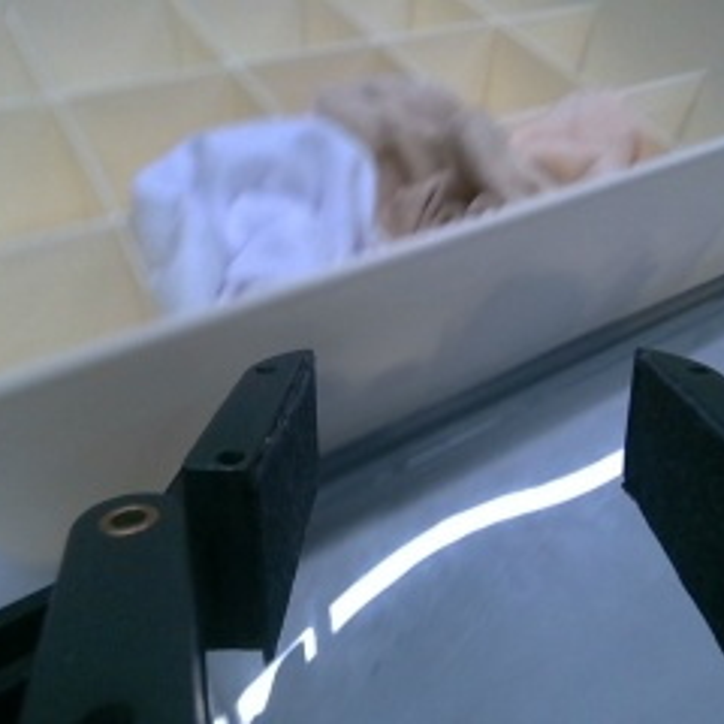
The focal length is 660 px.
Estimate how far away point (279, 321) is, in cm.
12.5
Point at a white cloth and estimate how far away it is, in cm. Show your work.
Pixel: (254, 197)
Edge pixels: (138, 240), (372, 169)
Size in the image = √((372 − 138)² + (240 − 169)²) = 245 px
Real size ≈ 6.1 cm
Depth = focal length × real size / size in the image = 660 × 6.1 / 245 = 16.4 cm
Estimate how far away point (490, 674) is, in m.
0.151
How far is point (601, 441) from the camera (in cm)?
19.8
